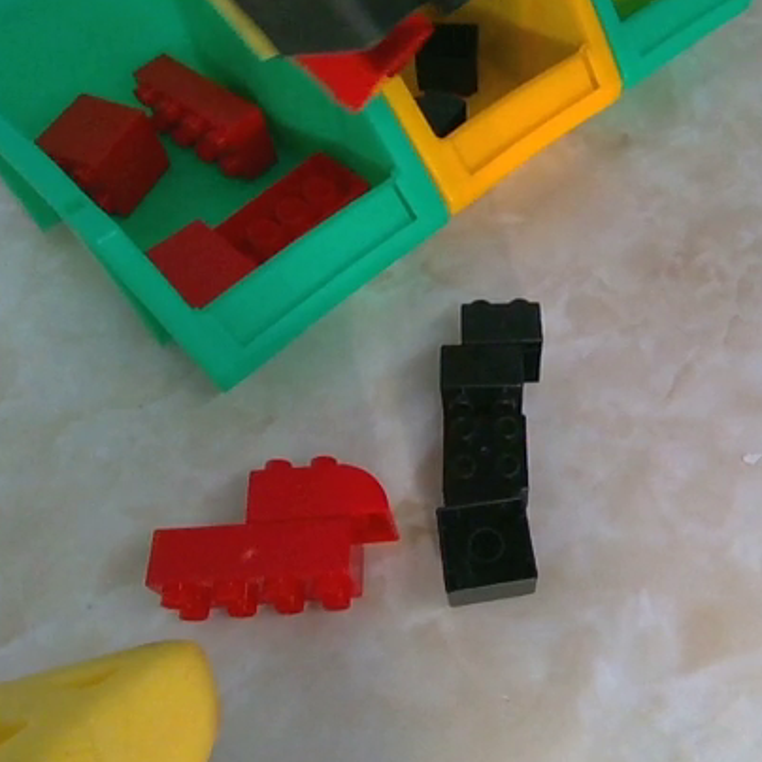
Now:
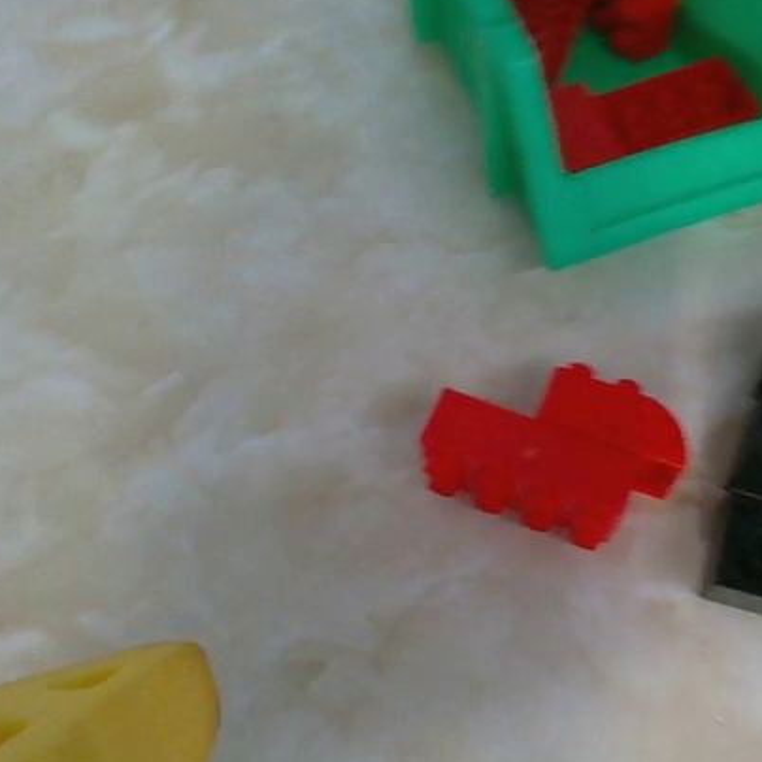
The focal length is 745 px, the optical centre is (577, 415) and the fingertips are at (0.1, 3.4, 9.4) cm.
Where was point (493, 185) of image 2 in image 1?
[155, 335]
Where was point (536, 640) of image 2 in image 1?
[327, 704]
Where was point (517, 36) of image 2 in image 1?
[95, 215]
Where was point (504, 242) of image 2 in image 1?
[186, 380]
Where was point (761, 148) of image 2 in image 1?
[374, 217]
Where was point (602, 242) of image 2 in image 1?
[263, 348]
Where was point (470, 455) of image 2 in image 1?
[200, 578]
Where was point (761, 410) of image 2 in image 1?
[445, 434]
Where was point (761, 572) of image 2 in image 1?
[484, 565]
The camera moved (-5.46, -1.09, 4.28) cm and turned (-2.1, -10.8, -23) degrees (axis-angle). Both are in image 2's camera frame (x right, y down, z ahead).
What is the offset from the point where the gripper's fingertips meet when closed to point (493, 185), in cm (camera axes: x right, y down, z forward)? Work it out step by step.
Match in image 1: (155, 335)
Lens distortion: small
Without the rotation = (155, 335) rotated by (2.1, 10.8, 23) degrees = (382, 194)
Disparity in x = 382 - 493 = -111 px
Pixels from centre = 382 - 577 = -195 px
Depth = (focal length * move right - pixels from centre * move ahead) / disparity = (745 * (-5.46) - (-195) * 4.28) / (-111) = (-4067.7 - (-834.6)) / (-111) = -3233.1 / (-111) = 29.1 cm
Right of the camera = (x - centre x) * depth / focal length = (493 - 577) * 29.1 / 745 = -3.3 cm
Down from the camera = (y - centre y) * depth / focal length = (185 - 415) * 29.1 / 745 = -9.0 cm
Offset = (right, down, depth) - fingertips = (-3.3, -9.0, 29.1) - (0.1, 3.4, 9.4) = (-3.4, -12.4, 19.7) cm
If I closed now, would that point be between the fingertips? no
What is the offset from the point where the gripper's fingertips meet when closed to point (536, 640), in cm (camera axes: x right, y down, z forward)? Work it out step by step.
Match in image 1: (327, 704)
Lens distortion: small
Without the rotation = (327, 704) rotated by (2.1, 10.8, 23) degrees = (394, 573)
Disparity in x = 394 - 536 = -142 px
Pixels from centre = 394 - 577 = -183 px
Depth = (focal length * move right - pixels from centre * move ahead) / disparity = (745 * (-5.46) - (-183) * 4.28) / (-142) = (-4067.7 - (-783.24)) / (-142) = -3284.46 / (-142) = 23.1 cm
Right of the camera = (x - centre x) * depth / focal length = (536 - 577) * 23.1 / 745 = -1.3 cm
Down from the camera = (y - centre y) * depth / focal length = (640 - 415) * 23.1 / 745 = 7.0 cm
Offset = (right, down, depth) - fingertips = (-1.3, 7.0, 23.1) - (0.1, 3.4, 9.4) = (-1.4, 3.6, 13.7) cm
If I closed now, would that point be between the fingertips? no
